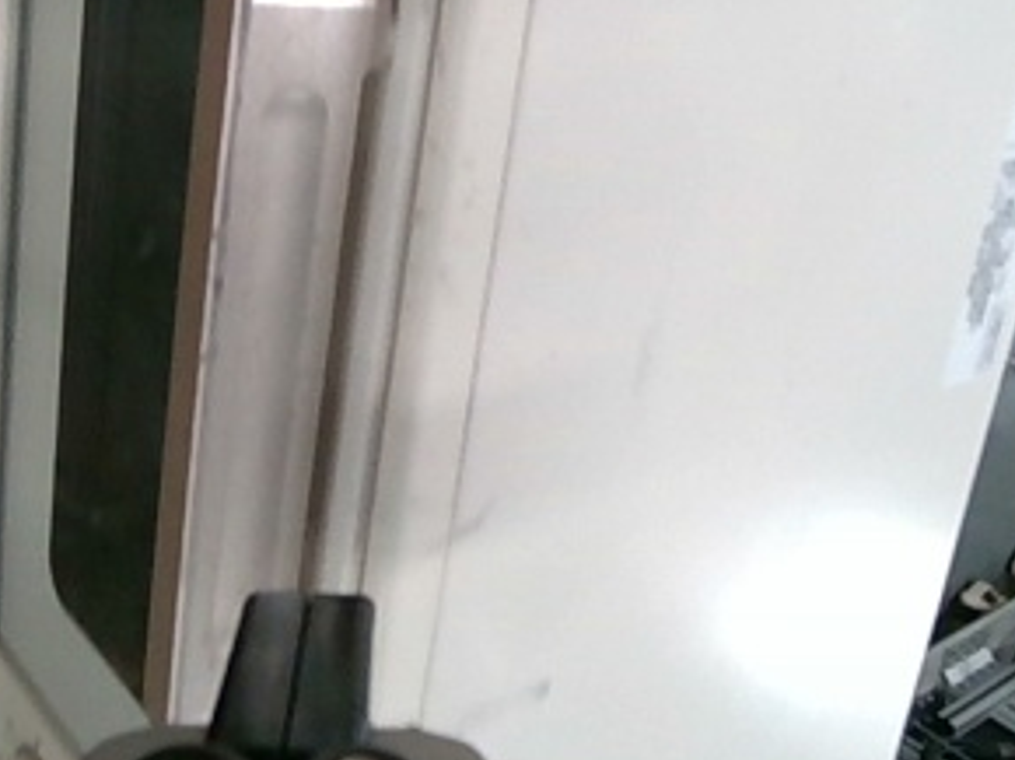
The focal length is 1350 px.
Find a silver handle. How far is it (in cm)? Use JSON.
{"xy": [292, 26], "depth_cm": 20.1}
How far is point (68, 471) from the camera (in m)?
0.330
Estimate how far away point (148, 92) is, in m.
0.285
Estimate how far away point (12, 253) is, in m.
0.353
